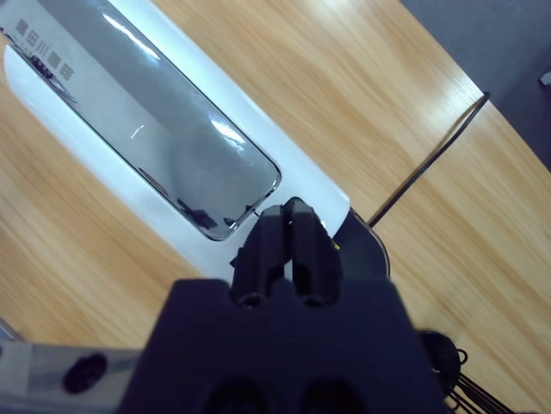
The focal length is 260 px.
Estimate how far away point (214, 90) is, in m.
0.13
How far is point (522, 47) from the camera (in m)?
1.20
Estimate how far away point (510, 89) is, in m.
1.19
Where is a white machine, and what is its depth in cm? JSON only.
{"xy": [126, 92], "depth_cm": 12.3}
